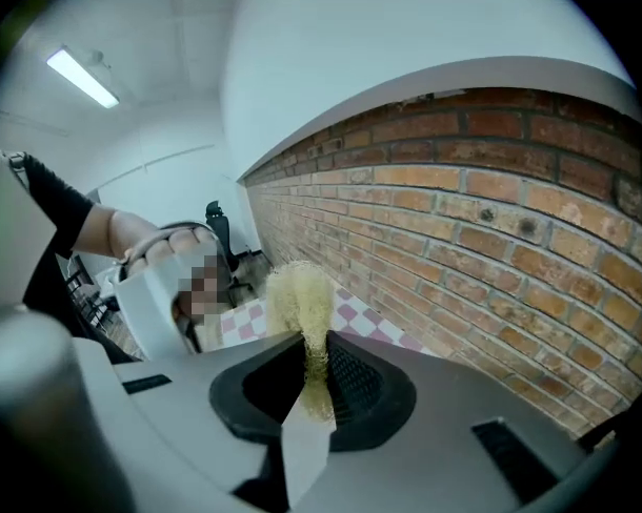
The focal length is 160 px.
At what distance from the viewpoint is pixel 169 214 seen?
2091 mm

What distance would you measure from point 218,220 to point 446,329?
7.246 ft

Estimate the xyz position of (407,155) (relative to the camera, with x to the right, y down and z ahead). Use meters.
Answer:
(0.214, -0.246, 0.322)

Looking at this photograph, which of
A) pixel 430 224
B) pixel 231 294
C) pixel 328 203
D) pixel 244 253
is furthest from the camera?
pixel 244 253

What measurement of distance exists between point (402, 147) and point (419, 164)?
0.062 metres

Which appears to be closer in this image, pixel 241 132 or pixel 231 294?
pixel 241 132

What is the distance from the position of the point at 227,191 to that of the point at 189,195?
0.689 m

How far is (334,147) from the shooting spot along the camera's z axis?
1.687ft

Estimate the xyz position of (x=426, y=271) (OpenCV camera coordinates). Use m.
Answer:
(0.290, 0.042, 0.392)

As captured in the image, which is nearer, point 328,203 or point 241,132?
point 328,203

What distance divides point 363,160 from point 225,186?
283.5 cm

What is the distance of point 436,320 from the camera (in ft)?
1.311

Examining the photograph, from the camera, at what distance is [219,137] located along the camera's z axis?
2.010 m

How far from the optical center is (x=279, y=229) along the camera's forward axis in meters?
1.485

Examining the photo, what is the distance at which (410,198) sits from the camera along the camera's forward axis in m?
0.363

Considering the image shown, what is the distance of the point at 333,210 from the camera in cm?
66.3

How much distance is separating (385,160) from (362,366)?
1.541ft

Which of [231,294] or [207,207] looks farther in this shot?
[231,294]

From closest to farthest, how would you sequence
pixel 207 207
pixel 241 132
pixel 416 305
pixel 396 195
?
pixel 396 195 → pixel 416 305 → pixel 241 132 → pixel 207 207

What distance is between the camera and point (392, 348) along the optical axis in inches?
3.02

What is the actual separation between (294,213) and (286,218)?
18.3 centimetres

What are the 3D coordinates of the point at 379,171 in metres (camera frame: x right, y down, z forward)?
(0.169, -0.242, 0.410)

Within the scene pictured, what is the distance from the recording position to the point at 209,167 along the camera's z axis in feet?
7.072
